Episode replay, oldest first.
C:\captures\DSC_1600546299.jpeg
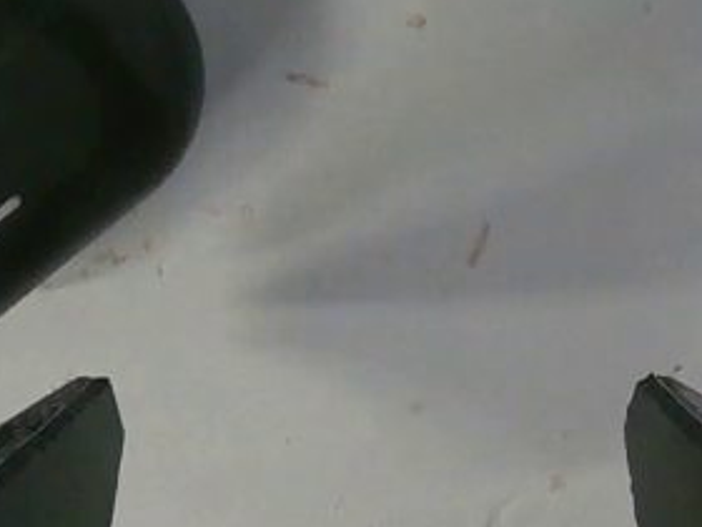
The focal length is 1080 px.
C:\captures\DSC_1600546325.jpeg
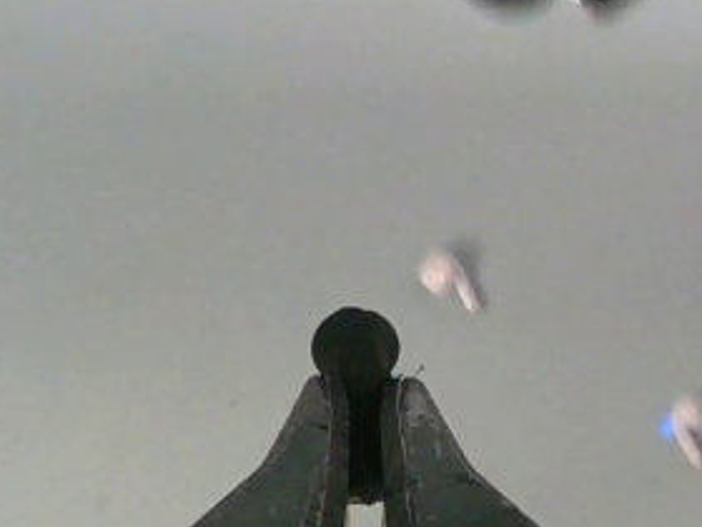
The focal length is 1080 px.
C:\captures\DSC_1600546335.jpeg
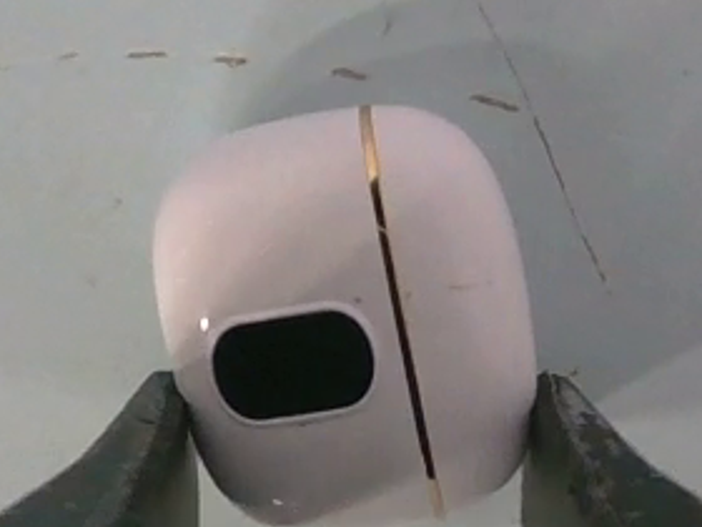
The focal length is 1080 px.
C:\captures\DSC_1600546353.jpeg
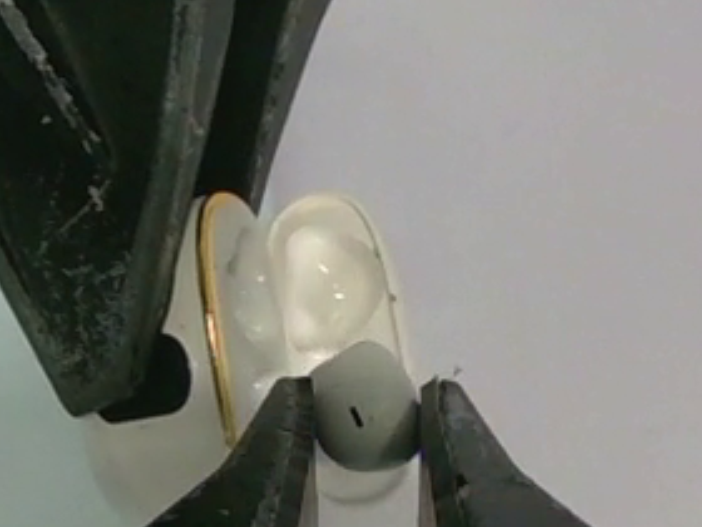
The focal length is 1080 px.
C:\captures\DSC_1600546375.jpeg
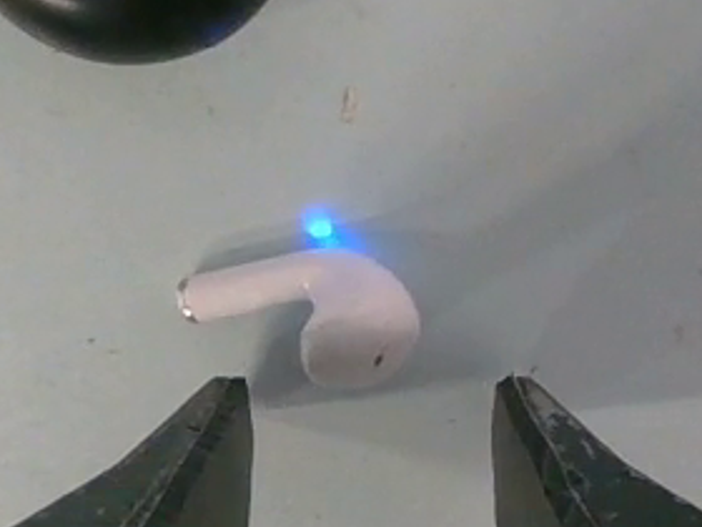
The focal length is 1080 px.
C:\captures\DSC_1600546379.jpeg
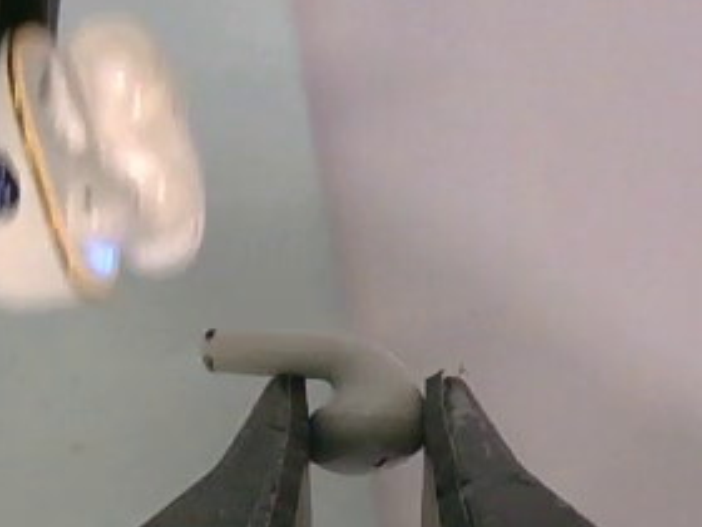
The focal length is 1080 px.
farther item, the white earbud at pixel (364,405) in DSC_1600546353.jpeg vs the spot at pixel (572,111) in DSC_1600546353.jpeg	The spot at pixel (572,111) in DSC_1600546353.jpeg.
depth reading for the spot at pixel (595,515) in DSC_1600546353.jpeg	69.1 centimeters.
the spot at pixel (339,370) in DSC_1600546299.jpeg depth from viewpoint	17.6 centimeters.
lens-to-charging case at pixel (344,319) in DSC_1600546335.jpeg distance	12.3 centimeters.
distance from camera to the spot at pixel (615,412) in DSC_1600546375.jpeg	15.3 centimeters.
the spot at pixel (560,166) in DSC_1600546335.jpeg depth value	14.2 centimeters.
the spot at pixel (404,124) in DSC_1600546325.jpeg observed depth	48.6 centimeters.
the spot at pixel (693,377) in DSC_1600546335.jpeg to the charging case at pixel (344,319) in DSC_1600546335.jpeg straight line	5.5 centimeters.
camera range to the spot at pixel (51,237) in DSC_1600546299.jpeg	13.9 centimeters.
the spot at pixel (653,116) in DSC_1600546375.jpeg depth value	13.5 centimeters.
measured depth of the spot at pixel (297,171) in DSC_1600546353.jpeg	83.4 centimeters.
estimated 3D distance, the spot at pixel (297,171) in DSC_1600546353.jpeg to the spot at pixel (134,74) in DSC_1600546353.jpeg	68.2 centimeters.
